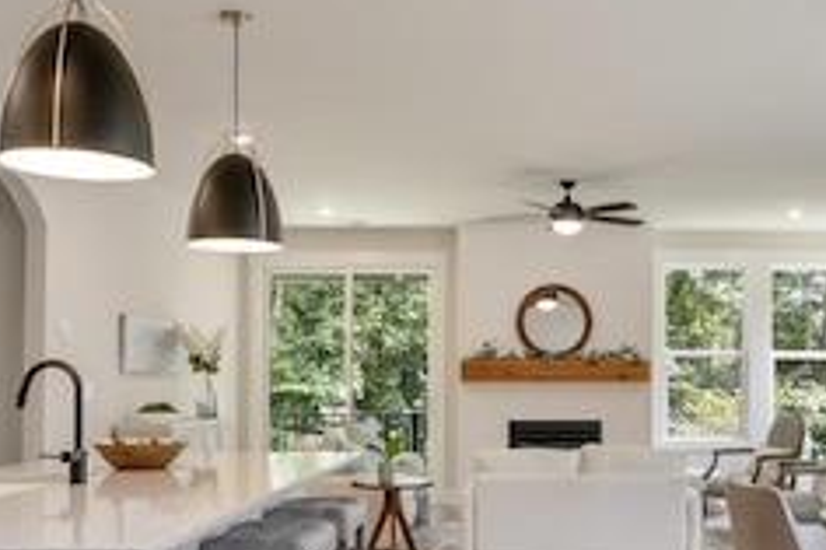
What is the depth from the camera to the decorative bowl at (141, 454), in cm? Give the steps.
Edge pixels: (96, 450), (184, 450)
Physical size parallel to the image plane ≈ 30.0 cm
Apparent size = 184 − 96 = 88 px
Focal length ≈ 1020 px
Depth = focal length × physical size ÷ apparent size = 1020 × 30.0 ÷ 88 = 347.7 cm
